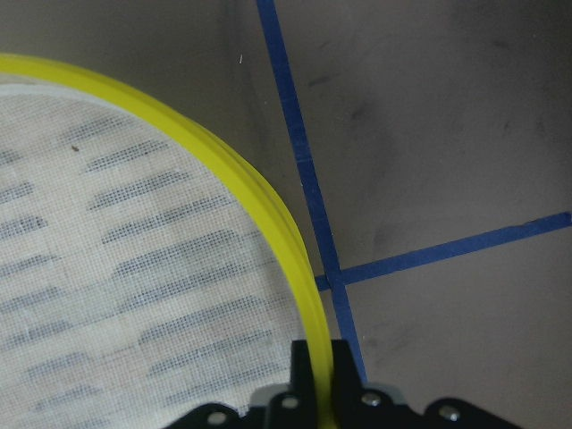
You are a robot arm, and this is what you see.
> Which one is more in the foreground, the spot at pixel x=205, y=230 or the spot at pixel x=458, y=257? Use a full sentence.
In this photo, of the spot at pixel x=205, y=230 and the spot at pixel x=458, y=257, the one closer to the camera is the spot at pixel x=205, y=230.
> What is the depth value of the spot at pixel x=3, y=132? I need it in cm. Use a full sentence.
Seen from the camera, the spot at pixel x=3, y=132 lies at a depth of 15.3 centimeters.
> The spot at pixel x=126, y=369 vs the spot at pixel x=407, y=111: is the first one nearer the camera? True or false?
True.
> Check whether the distance from the camera to the spot at pixel x=88, y=128 exceeds 40 centimeters. True or false?
False.
